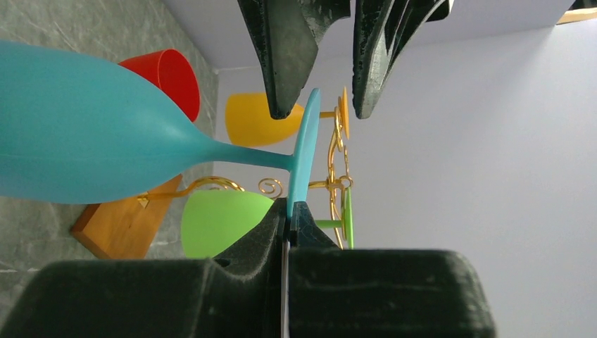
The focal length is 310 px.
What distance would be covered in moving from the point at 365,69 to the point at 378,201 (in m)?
0.60

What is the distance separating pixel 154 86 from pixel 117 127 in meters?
0.03

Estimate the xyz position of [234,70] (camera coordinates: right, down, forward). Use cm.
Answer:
(-19.9, -27.6, 86.9)

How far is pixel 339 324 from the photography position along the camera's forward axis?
0.03 metres

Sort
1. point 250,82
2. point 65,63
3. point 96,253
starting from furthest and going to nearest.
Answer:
point 250,82
point 96,253
point 65,63

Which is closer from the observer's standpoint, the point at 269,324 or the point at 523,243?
the point at 269,324

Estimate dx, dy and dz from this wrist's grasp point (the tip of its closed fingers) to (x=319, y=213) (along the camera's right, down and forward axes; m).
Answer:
(0.042, 0.090, 0.574)

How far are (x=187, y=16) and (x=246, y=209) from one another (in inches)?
22.22

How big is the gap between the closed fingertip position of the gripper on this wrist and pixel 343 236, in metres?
0.17

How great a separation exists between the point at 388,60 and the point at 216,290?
0.475 feet

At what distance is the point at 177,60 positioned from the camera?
34.6 cm

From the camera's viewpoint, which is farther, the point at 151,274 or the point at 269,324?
the point at 269,324

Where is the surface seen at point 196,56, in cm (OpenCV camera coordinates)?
(-25.9, -26.8, 73.5)

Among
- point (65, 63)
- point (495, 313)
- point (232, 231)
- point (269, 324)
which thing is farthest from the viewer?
point (495, 313)

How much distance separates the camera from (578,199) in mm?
646

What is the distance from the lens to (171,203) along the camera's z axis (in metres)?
0.59

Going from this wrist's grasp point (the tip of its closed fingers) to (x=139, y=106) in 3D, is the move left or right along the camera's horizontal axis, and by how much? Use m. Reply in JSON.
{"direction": "left", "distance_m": 0.069}

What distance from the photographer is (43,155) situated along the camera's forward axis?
0.12 metres

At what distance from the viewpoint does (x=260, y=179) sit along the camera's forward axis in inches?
30.30

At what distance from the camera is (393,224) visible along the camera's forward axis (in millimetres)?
689

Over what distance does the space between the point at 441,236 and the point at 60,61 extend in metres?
0.70

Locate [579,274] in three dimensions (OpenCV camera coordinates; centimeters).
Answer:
(55.6, 21.5, 60.9)

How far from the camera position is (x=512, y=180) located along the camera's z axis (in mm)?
677

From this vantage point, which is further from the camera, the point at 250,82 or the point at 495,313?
the point at 250,82

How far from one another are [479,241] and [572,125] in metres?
0.35

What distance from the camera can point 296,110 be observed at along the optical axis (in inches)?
17.14

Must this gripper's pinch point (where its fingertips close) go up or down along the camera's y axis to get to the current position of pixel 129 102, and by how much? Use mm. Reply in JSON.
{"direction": "up", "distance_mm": 48}
